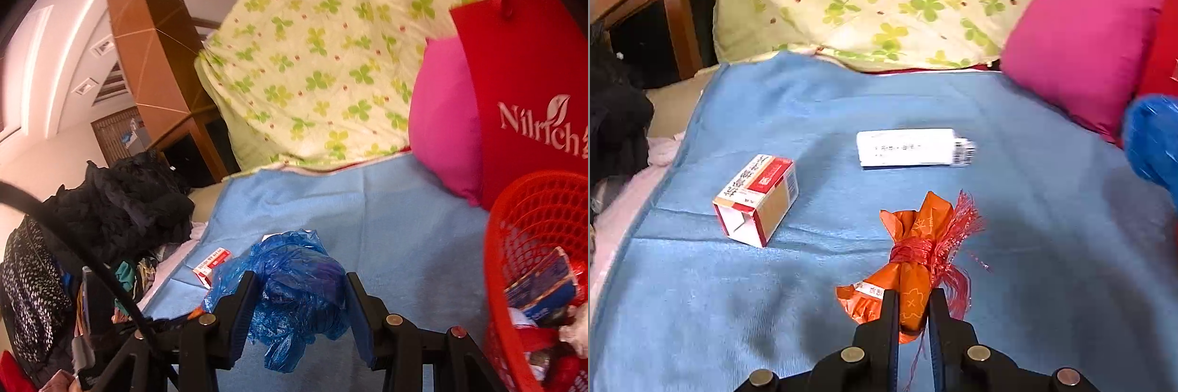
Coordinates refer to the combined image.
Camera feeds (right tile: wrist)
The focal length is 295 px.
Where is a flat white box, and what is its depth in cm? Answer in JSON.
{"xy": [910, 148], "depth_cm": 30.3}
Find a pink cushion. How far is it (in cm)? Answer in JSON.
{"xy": [1082, 42], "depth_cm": 36.4}
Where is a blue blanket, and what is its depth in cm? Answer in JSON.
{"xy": [1030, 229], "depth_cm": 25.5}
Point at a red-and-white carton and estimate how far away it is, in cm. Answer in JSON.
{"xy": [757, 200], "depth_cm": 22.5}
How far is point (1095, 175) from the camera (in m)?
0.32
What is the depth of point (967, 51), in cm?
70.8
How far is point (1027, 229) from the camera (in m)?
0.26
